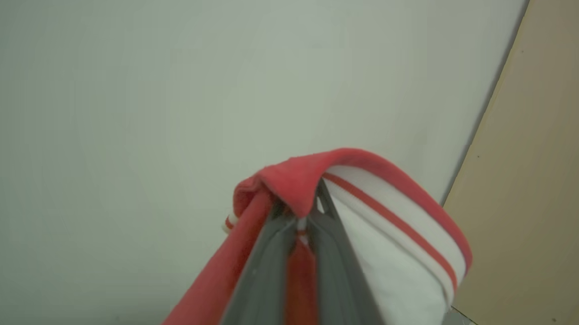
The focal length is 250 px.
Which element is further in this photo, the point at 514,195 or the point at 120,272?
the point at 514,195

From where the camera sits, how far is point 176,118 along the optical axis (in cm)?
38.4

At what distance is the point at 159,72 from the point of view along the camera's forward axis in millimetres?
358

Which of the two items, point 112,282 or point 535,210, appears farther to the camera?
point 535,210

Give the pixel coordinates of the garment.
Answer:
(298, 180)

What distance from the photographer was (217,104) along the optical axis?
0.404 m

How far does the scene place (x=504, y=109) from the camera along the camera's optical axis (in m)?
0.767

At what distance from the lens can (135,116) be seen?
0.363m

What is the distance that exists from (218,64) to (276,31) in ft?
0.381

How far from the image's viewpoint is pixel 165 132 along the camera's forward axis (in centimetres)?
38.3

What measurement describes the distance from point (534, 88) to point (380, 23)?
61.6cm

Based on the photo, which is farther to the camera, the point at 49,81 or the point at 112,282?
the point at 112,282

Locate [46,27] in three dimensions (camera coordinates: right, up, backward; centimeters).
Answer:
(-29.4, 16.4, -29.0)

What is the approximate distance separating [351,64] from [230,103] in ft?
0.893

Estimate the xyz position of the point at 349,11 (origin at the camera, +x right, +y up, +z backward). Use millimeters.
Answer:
(118, 294, -473)

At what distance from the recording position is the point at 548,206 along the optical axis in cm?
67.7

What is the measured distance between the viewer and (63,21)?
29.8cm

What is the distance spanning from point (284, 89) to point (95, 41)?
11.04 inches
